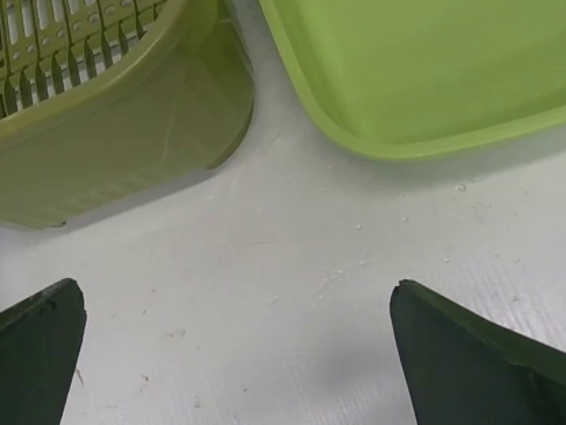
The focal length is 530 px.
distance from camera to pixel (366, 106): 37.8 centimeters.
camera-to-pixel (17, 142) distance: 25.3 centimeters.
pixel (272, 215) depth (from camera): 37.5 centimeters.
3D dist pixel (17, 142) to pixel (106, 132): 4.6 centimeters.
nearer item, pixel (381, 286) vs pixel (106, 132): Pixel (106, 132).
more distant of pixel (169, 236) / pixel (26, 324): Pixel (169, 236).
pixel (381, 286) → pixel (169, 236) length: 15.8 centimeters.
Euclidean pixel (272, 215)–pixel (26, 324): 27.4 centimeters.
